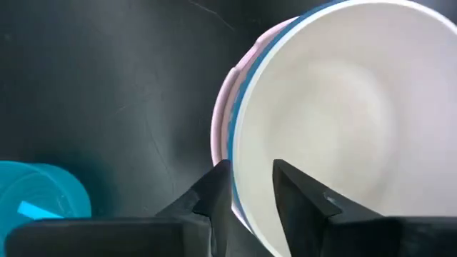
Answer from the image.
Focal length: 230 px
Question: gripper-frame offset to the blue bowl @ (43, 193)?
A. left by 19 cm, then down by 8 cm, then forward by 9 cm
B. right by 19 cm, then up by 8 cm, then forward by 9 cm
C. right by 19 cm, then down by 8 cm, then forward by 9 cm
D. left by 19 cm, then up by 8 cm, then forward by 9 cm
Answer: A.

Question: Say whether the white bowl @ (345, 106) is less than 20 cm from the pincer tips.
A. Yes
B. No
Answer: A.

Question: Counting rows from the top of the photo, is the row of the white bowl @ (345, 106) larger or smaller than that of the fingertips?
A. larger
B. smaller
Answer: B.

